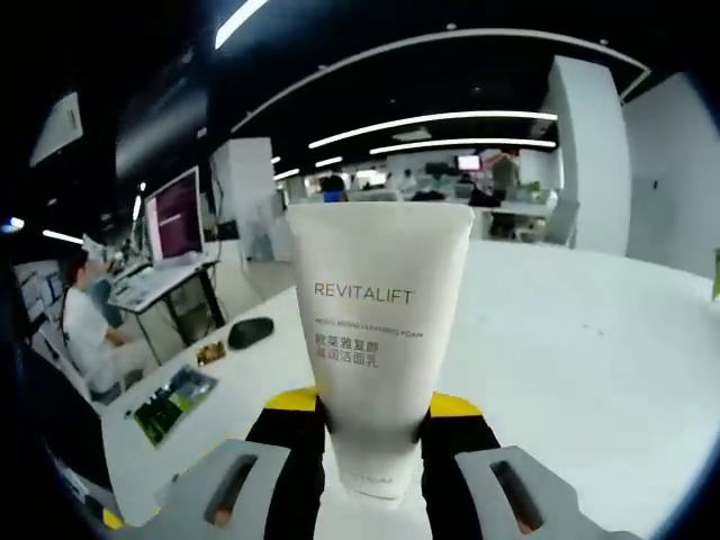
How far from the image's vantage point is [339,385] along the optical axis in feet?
0.245

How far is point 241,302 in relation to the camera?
182.1 centimetres

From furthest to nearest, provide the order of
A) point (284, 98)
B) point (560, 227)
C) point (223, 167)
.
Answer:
point (223, 167) > point (284, 98) > point (560, 227)

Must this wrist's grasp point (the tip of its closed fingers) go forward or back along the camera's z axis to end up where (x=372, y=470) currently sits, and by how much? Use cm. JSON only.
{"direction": "back", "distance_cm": 4.0}

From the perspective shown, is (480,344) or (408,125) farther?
(408,125)

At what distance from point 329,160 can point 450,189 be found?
2.529 meters

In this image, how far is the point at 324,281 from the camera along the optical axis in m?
0.065

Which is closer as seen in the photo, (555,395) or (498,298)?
(555,395)

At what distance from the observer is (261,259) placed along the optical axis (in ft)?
12.712

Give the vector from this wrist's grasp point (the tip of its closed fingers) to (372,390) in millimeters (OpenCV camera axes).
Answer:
(-12, -20, -56)

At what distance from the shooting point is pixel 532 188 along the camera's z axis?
3.325m

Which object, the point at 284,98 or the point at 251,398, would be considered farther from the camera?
the point at 284,98

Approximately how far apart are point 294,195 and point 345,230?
502.3cm

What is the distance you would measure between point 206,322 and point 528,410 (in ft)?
7.610

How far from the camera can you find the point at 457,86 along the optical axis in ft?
8.120

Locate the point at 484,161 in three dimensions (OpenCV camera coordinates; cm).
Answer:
(207.9, -229.2, 379.2)

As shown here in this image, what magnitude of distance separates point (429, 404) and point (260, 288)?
2971 mm

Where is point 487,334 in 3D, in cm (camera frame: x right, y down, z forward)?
(17.9, 8.5, 34.5)

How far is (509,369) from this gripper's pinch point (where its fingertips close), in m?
0.224

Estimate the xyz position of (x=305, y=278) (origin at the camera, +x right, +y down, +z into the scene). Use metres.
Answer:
(-0.020, -0.001, 0.067)

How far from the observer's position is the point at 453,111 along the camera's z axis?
3.268m

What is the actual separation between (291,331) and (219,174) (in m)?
4.441

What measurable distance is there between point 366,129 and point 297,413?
4.964m

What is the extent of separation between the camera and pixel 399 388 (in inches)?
2.77

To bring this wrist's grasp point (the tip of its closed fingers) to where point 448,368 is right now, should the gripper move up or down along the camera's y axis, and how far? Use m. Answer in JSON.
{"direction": "down", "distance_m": 0.060}

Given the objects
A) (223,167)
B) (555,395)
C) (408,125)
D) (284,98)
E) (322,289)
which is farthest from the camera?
(408,125)

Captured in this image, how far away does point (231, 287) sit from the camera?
171.7 centimetres
